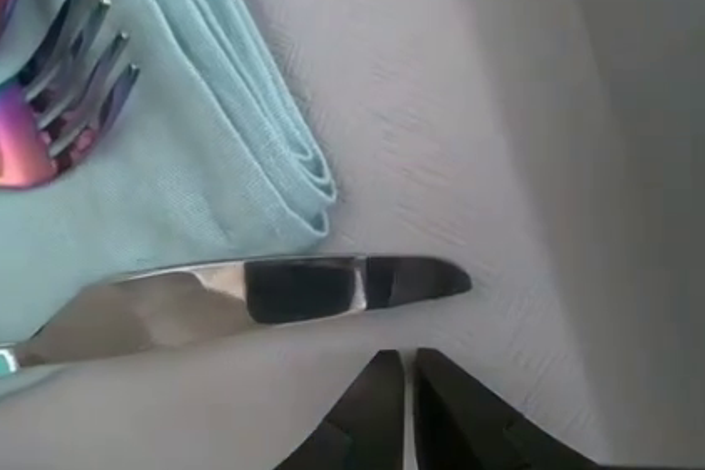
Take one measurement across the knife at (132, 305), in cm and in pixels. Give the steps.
Actual size: about 1.8 cm
Opposite edges: (127, 274), (140, 351)
Size in the image = sqrt((140 - 127)^2 + (351 - 274)^2) = 78 px
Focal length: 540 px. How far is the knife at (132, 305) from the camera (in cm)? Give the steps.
Distance = focal length * actual size / size in the image = 540 * 1.8 / 78 = 12.5 cm
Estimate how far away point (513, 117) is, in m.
0.09
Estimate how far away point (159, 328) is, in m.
0.12
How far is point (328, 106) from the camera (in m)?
0.10
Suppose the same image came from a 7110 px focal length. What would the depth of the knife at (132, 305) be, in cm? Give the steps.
Distance = focal length * actual size / size in the image = 7110 * 1.8 / 78 = 164.1 cm
